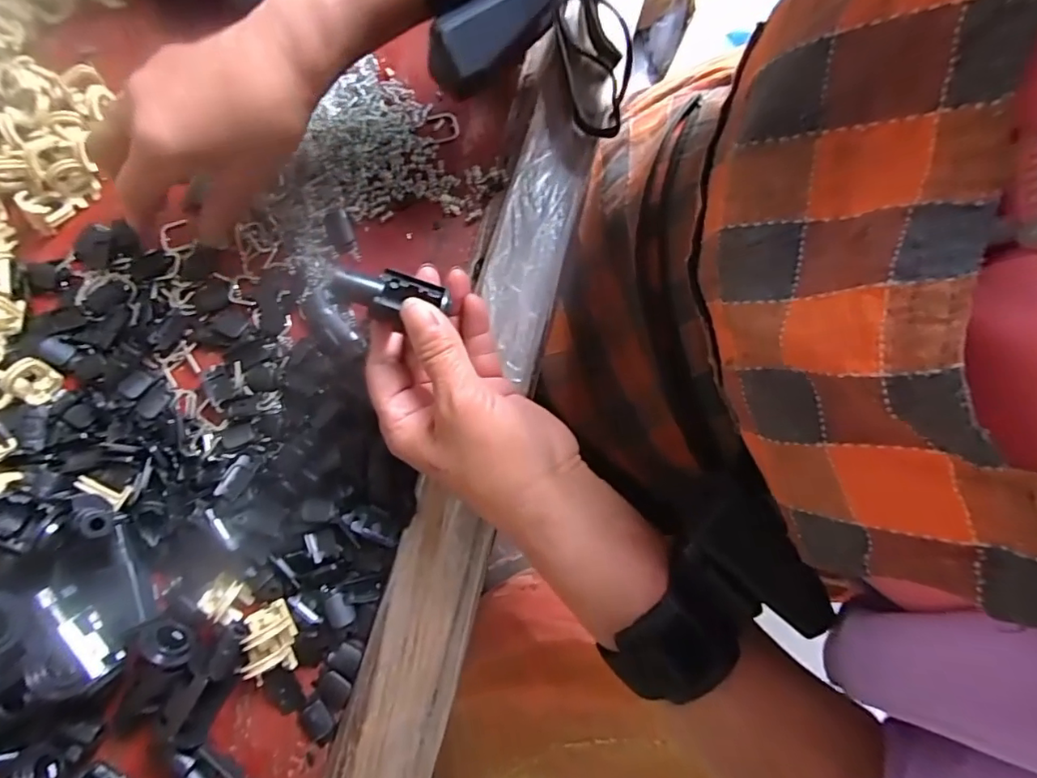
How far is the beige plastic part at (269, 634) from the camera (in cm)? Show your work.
Endpoints: (260, 607), (260, 679)
Actual size ≈ 3.5 cm
Size in pixels = 679 - 607 = 72 px
Focal length ≈ 530 px
Distance = focal length × actual size / size in pixels = 530 × 3.5 / 72 = 25.8 cm
